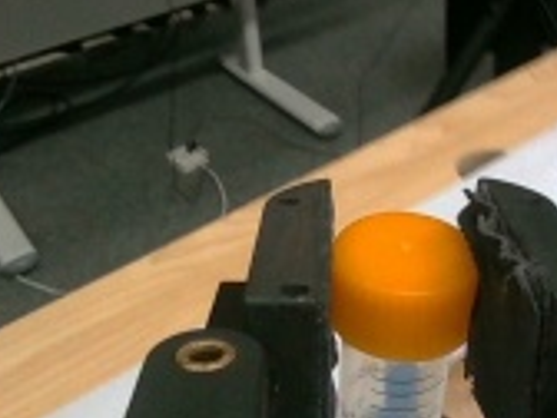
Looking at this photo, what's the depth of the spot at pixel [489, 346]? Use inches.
3.3 inches
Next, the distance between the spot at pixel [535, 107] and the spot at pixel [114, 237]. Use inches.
41.6 inches
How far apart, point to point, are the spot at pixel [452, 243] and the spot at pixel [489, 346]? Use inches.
0.5 inches
